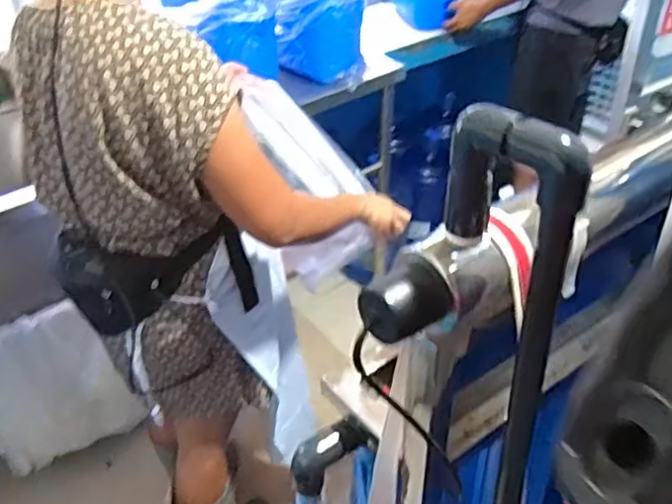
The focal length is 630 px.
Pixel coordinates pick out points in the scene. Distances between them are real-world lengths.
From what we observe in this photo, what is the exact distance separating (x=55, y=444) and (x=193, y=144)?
3.286 ft

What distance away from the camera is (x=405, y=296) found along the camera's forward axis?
402mm

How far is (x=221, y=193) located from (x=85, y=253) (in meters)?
0.26

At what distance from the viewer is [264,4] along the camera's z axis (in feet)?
4.37

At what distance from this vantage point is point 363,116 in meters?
2.44

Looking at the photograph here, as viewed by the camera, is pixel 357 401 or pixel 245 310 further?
pixel 245 310

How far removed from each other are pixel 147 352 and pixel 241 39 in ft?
2.43

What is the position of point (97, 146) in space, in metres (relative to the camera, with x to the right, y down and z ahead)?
(-0.295, -0.131, 0.766)

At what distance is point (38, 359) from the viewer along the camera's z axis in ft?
4.40

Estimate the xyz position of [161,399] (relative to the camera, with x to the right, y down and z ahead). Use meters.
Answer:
(-0.300, 0.252, 1.093)

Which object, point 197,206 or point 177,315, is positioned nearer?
point 197,206

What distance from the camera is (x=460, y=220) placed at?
0.41 metres

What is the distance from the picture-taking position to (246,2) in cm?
128.8

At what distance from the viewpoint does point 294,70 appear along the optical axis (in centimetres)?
159.7

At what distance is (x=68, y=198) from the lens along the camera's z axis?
2.853 ft

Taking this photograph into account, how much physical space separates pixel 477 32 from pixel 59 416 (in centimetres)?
160.6

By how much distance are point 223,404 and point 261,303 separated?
21.9 centimetres

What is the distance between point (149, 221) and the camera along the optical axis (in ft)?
2.75

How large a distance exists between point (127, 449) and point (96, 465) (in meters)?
0.08

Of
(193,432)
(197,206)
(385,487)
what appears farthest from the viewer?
(193,432)

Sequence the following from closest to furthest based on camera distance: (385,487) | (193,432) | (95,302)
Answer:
(385,487) → (95,302) → (193,432)

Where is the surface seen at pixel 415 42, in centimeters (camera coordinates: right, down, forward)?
(25.2, -67.1, 199.0)

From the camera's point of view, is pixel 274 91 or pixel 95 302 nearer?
pixel 95 302
